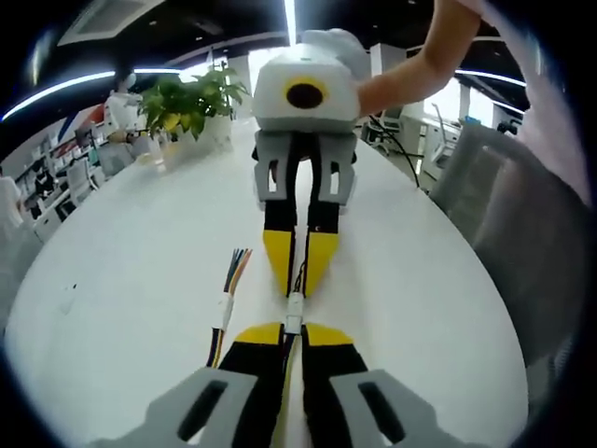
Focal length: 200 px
The depth of the spot at (127, 231) is 25.4 centimeters.
The spot at (314, 102) has a depth from the camera of 10.7 centimeters.
A string stretched from the spot at (286, 242) to the wired white JST connector near (294, 313) would measure 4.9 centimeters.
The straight-line distance between the spot at (127, 231) and the spot at (432, 125) is 314.5 centimeters.
